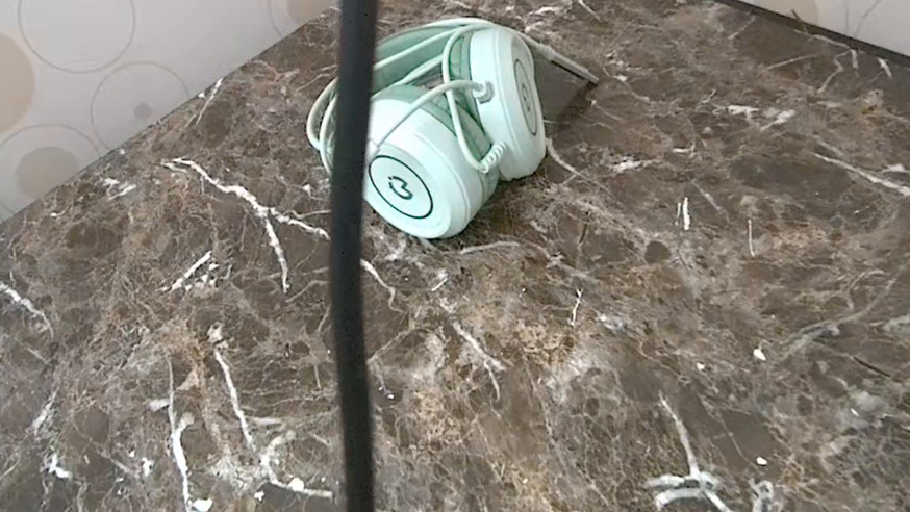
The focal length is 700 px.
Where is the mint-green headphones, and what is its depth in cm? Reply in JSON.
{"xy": [455, 109], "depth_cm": 43.6}
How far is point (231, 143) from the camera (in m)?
0.648
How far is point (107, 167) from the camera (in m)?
0.675
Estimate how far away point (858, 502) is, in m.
0.318
